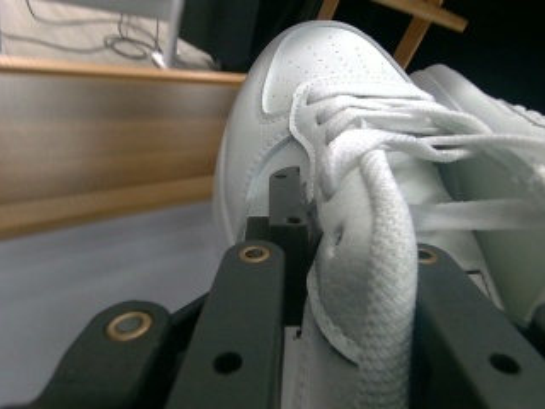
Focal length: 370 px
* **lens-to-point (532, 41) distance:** 1.019 meters
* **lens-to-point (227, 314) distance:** 0.061 meters
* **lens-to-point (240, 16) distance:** 1.738 meters
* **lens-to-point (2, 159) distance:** 0.268 meters
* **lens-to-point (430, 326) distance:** 0.059 meters
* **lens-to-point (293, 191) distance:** 0.100 meters
